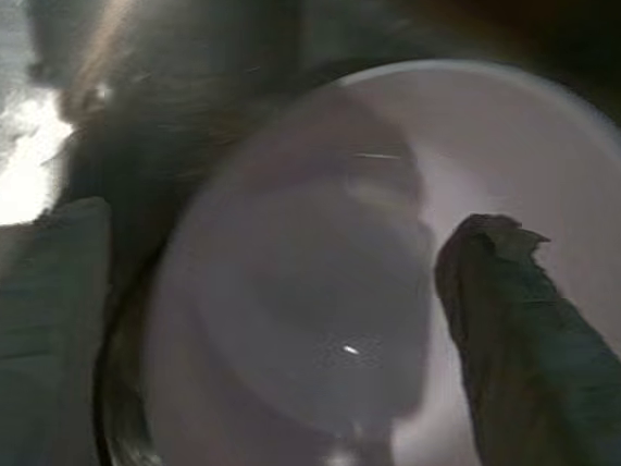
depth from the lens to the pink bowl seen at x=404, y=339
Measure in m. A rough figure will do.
0.17 metres

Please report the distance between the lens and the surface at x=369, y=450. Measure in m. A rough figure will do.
0.17 metres

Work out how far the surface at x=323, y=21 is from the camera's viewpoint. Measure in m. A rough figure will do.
0.18 metres

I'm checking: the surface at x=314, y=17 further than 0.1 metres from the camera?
Yes

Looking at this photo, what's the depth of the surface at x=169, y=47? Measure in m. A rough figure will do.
0.17 metres

